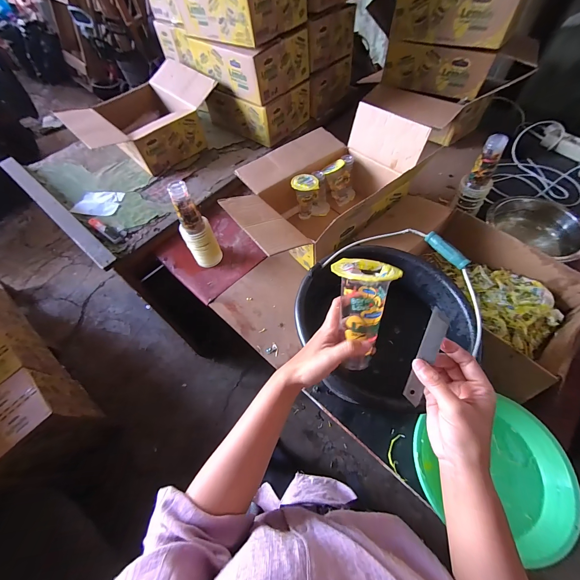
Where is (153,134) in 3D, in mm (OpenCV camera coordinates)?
(-451, -517, 895)

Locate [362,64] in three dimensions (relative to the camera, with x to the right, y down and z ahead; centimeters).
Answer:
(33.1, -103.4, 123.9)

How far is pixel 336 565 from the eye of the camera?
225mm

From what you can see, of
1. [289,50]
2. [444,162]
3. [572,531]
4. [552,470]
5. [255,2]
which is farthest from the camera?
[444,162]

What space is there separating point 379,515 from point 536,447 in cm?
34.2

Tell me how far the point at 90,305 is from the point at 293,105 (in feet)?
4.948

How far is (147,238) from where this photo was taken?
818mm

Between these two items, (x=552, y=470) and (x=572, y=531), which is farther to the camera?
(x=552, y=470)

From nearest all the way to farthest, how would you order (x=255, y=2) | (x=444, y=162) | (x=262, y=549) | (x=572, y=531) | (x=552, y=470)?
(x=262, y=549), (x=572, y=531), (x=552, y=470), (x=255, y=2), (x=444, y=162)

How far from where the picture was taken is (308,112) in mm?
1044

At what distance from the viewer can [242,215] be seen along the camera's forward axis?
0.630m

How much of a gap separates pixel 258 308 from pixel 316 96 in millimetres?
873

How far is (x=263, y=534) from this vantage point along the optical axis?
0.254 m

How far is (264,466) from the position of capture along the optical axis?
0.310 m

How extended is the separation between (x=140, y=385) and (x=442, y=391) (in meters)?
1.454

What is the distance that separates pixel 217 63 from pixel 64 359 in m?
1.509

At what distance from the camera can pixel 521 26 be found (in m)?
0.971

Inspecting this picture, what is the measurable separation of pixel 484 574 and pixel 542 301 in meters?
0.568

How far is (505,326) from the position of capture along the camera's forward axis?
1.929 ft

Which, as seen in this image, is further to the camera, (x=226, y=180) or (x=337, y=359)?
(x=226, y=180)

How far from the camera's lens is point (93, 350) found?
1.408 m

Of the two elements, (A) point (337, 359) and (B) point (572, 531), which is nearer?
(A) point (337, 359)

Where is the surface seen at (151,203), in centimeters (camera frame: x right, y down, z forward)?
(-45.1, -28.2, 87.9)
